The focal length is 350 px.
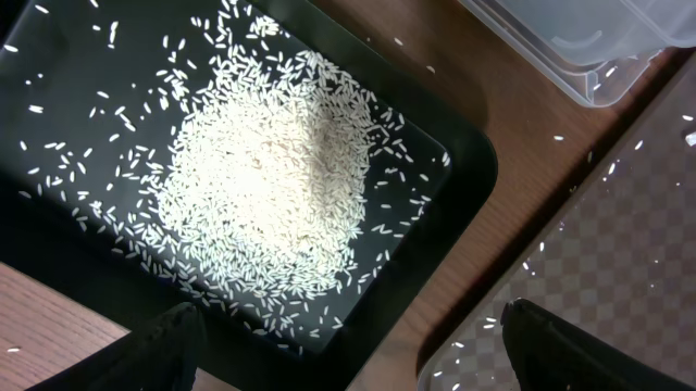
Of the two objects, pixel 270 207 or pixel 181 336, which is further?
pixel 270 207

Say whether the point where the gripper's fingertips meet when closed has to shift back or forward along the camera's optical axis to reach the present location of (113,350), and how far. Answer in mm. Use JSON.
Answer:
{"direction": "back", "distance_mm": 27}

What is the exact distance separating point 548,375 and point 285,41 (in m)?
0.195

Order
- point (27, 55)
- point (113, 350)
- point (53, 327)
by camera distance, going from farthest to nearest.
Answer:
point (53, 327) → point (27, 55) → point (113, 350)

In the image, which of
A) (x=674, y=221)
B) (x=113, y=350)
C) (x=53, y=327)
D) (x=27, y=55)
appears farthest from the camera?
(x=674, y=221)

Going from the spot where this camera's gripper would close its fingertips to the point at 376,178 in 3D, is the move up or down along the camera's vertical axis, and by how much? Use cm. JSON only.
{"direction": "up", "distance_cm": 4.4}

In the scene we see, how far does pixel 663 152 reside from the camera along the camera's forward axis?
23.2cm

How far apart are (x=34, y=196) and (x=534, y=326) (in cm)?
25.8

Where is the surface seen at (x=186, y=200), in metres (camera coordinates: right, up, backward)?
(-0.098, -0.002, -0.209)

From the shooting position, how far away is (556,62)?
21.2cm

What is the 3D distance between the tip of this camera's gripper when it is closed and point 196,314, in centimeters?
4.1

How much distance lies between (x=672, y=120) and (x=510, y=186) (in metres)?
0.115

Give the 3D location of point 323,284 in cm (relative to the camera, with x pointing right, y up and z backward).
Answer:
(-1.8, -5.6, -22.4)

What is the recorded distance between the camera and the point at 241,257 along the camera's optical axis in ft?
0.711

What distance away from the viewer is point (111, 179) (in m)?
0.204

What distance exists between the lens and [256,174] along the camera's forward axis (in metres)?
0.209

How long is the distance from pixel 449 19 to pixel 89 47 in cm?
20.5

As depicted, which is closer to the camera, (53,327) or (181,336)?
(181,336)

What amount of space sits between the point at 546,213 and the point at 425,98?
0.116m

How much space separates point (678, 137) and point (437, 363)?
0.219 meters

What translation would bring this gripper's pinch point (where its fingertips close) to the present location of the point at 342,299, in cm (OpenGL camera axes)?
(-0.5, -3.2, -13.2)

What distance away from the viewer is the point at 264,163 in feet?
0.683

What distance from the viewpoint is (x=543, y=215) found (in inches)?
9.17

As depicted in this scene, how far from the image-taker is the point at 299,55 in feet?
0.662

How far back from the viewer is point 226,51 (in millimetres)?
198

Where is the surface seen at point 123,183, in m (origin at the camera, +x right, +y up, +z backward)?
(-0.133, 0.008, -0.205)
